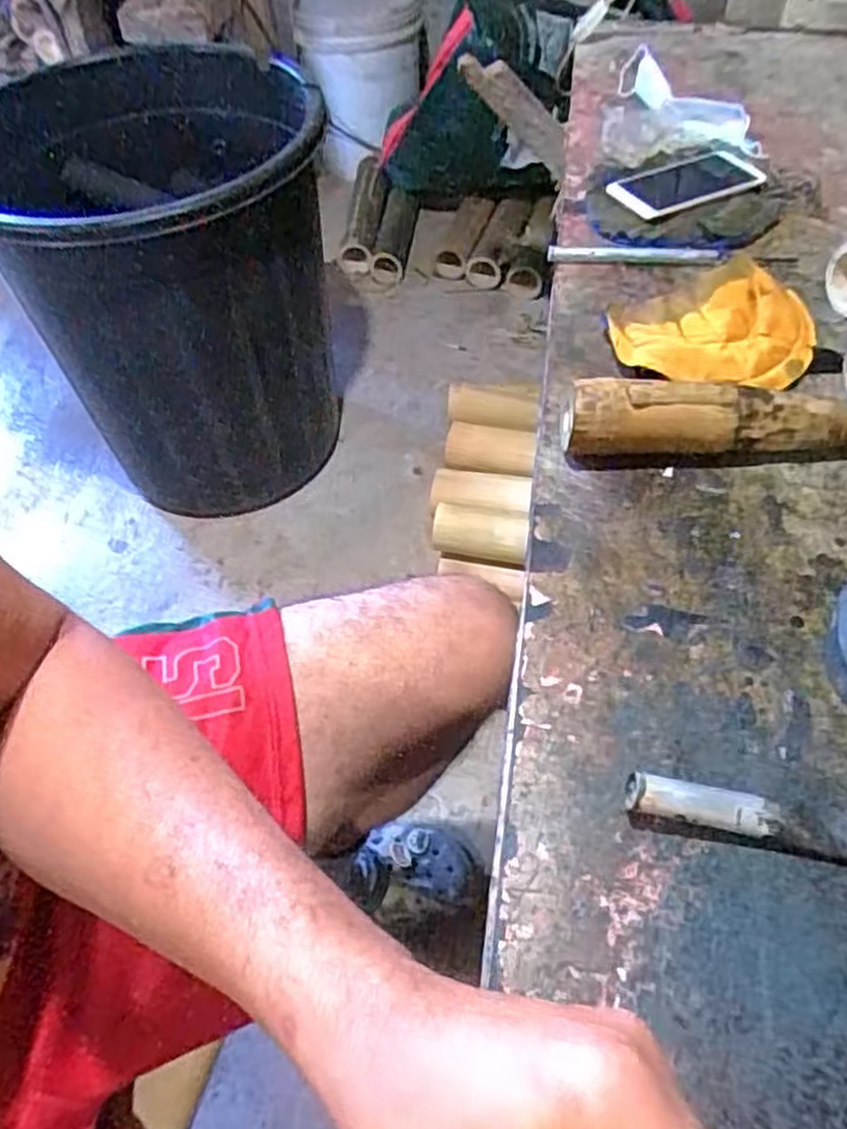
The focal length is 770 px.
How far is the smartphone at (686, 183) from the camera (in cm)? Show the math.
Edge pixels: (618, 204), (754, 164)
True size across the line of sight ≈ 13.5 cm
Size in the image = √((754 − 618)² + (204 − 164)²) = 142 px
Depth = focal length × true size ÷ size in the image = 770 × 13.5 ÷ 142 = 73.2 cm
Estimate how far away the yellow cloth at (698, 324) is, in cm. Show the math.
Edge pixels: (605, 315), (817, 336)
True size across the line of sight ≈ 16.2 cm
Size in the image = √((817 − 605)² + (336 − 315)²) = 213 px
Depth = focal length × true size ÷ size in the image = 770 × 16.2 ÷ 213 = 58.6 cm
